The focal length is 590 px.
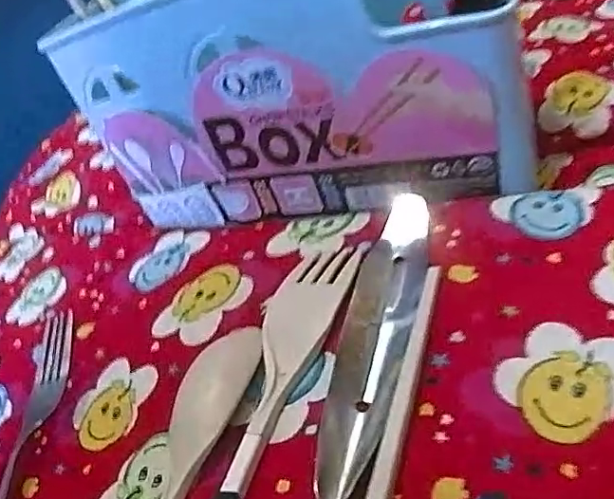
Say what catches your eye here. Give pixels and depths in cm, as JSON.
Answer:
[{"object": "beige spoon", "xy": [203, 402], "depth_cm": 17.8}]

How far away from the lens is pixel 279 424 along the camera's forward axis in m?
0.17

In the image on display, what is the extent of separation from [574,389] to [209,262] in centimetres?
15.4

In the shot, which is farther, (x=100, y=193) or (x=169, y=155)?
(x=100, y=193)

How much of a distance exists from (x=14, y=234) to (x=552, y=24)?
363 mm

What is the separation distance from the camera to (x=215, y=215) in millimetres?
265

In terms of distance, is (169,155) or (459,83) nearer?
(459,83)

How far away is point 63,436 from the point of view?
8.15 inches

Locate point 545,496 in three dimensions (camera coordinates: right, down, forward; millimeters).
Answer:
(58, 58, 123)

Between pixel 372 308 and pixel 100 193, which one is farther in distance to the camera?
pixel 100 193

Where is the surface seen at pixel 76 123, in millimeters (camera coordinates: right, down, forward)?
(-187, -108, 443)

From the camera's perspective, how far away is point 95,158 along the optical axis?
0.38 m

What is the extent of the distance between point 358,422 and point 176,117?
0.14 m

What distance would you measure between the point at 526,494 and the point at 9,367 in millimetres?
238

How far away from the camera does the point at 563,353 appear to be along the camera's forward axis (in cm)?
15.1

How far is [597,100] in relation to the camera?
23.2 centimetres

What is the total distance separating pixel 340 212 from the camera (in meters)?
0.24

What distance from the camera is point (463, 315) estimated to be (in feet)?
0.57
